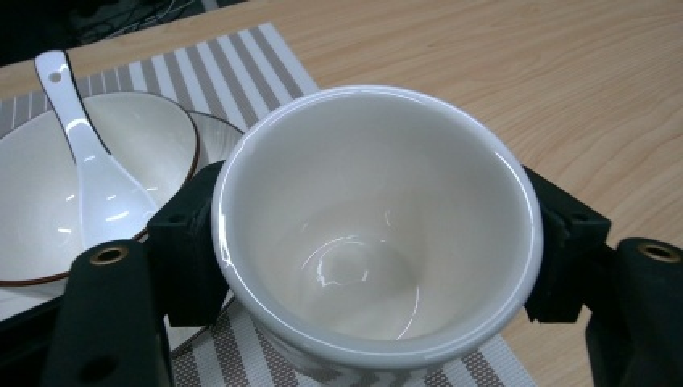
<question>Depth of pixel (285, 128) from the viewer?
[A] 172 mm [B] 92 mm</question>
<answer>B</answer>
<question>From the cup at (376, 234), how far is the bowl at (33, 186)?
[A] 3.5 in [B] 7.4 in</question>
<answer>B</answer>
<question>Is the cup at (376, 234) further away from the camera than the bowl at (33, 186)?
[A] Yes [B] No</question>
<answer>B</answer>
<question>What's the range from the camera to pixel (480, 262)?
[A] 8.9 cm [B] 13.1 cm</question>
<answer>A</answer>
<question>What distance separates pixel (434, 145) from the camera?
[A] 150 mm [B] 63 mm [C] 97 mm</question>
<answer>C</answer>
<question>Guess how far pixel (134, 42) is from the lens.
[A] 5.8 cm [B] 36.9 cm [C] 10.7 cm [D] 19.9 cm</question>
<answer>B</answer>
